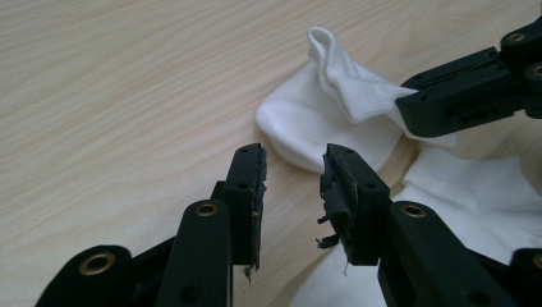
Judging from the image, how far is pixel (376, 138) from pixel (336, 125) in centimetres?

3.4 cm

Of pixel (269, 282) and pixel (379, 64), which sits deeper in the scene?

pixel (379, 64)

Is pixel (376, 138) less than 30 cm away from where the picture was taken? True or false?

true

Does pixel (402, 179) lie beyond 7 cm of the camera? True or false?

true

